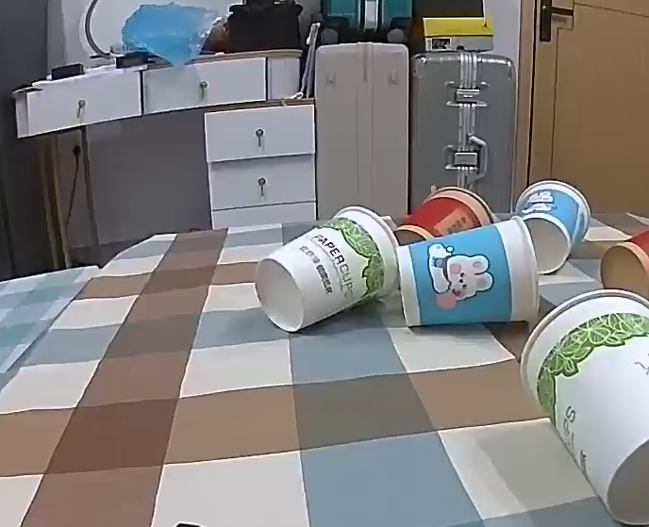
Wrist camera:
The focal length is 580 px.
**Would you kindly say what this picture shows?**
The picture shows several colourful paper cups lying on a checked cloth, with a desk, suitcases and a wooden door in the background.

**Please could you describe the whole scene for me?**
Paper cups in white and green, blue, and red designs are scattered on a surface covered by a brown, blue and cream checked cloth. Behind it stand a white desk with drawers, a pale suitcase and a silver-grey suitcase, with more items piled on top. A wooden door with a dark handle is on the right.

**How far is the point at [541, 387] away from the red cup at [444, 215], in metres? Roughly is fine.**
Roughly 0.27 metres.

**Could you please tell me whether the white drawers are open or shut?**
The white drawers are shut.

